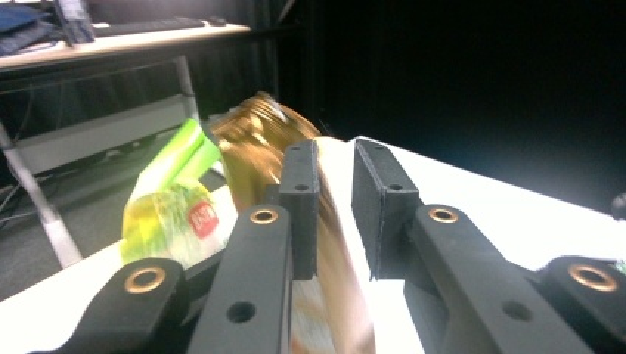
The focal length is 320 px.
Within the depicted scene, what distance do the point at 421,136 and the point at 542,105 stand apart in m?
0.410

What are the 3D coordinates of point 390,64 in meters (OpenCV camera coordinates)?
(0.296, -0.434, 1.223)

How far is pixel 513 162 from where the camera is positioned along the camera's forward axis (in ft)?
3.318

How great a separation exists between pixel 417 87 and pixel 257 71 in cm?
162.9

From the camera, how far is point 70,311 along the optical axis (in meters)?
0.289

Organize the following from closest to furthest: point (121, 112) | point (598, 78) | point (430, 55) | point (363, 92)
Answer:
point (598, 78) → point (430, 55) → point (363, 92) → point (121, 112)

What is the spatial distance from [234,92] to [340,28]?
129.5 centimetres

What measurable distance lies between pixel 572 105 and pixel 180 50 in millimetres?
1155

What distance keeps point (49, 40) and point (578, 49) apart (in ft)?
5.096

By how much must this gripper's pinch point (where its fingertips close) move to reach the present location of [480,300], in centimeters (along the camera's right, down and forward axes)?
(1.7, 1.8, -6.0)

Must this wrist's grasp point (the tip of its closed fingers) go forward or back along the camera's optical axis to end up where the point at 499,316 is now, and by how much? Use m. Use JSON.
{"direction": "back", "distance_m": 0.063}

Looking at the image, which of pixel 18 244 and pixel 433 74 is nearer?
pixel 433 74

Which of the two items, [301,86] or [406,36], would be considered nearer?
[406,36]

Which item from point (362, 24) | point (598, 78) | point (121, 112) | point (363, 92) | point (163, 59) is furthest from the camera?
point (121, 112)

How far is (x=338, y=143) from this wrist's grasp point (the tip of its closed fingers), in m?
0.493

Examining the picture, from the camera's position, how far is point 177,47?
101.5 cm

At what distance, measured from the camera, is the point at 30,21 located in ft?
3.296

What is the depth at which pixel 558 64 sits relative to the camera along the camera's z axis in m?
0.847

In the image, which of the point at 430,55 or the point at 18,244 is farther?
the point at 18,244

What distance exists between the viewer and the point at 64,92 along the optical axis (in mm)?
1555

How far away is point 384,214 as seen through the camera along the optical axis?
8.3 centimetres

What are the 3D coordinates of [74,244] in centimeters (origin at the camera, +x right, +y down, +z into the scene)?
(-94.9, 26.6, 126.5)

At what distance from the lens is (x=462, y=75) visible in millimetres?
1041

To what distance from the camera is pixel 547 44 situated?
0.849m

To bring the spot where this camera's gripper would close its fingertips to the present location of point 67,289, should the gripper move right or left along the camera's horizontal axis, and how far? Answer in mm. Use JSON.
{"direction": "left", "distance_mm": 263}

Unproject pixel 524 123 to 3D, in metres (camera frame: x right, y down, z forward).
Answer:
(0.633, -0.162, 0.951)

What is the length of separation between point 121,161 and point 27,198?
18.41 inches
